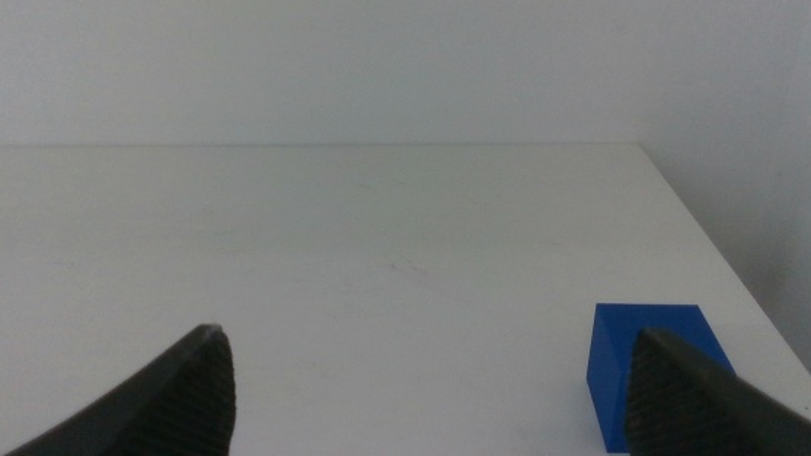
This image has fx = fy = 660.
### I need to line up with the blue cube. How far sideways (m)?
right: 0.099 m

### What's the approach-axis offset to the blue cube from the fingertips (m)?
~0.178 m

